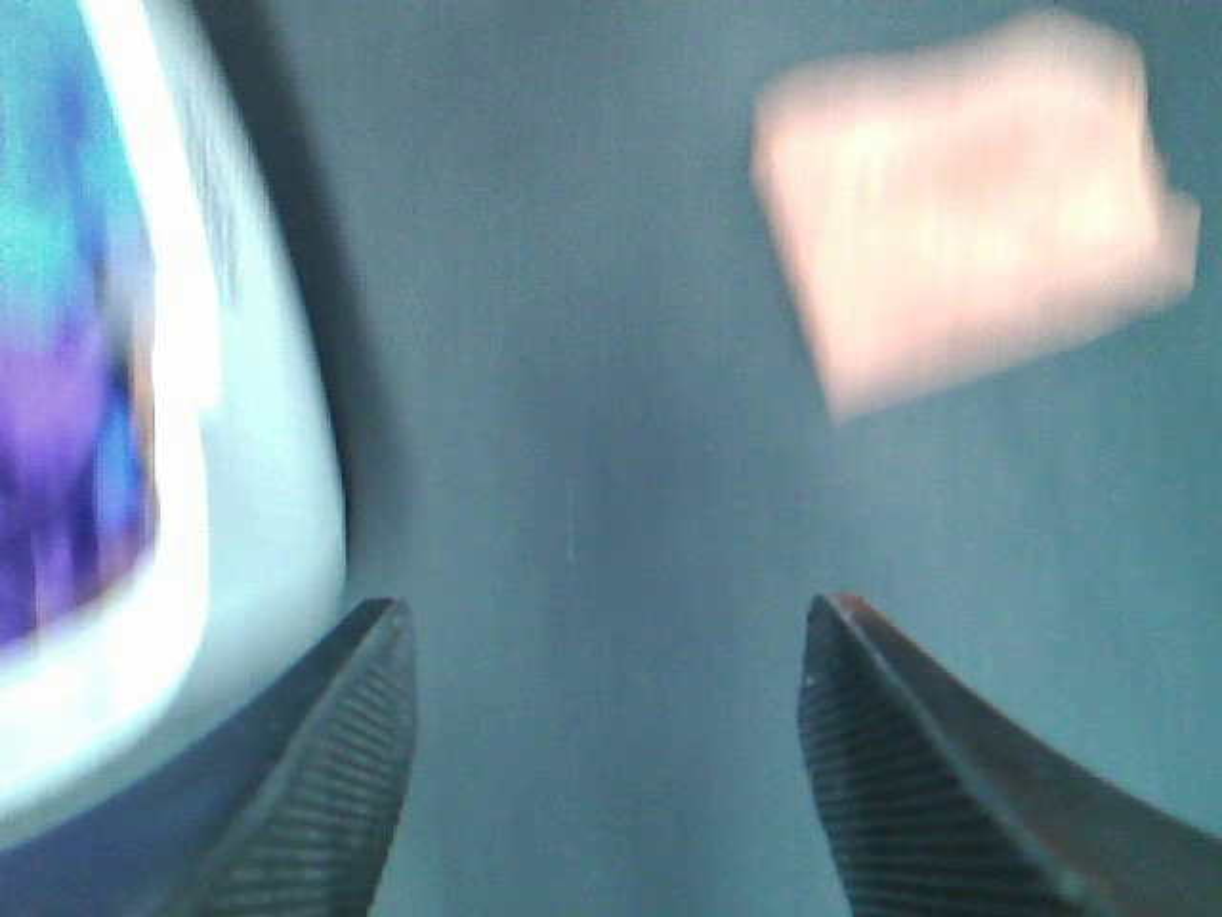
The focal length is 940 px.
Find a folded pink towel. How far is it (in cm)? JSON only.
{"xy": [965, 201], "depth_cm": 45.8}
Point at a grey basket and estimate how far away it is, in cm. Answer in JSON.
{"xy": [249, 478], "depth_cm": 31.0}
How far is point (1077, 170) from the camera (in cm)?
46.1
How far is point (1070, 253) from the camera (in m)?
0.454
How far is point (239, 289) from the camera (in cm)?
34.6
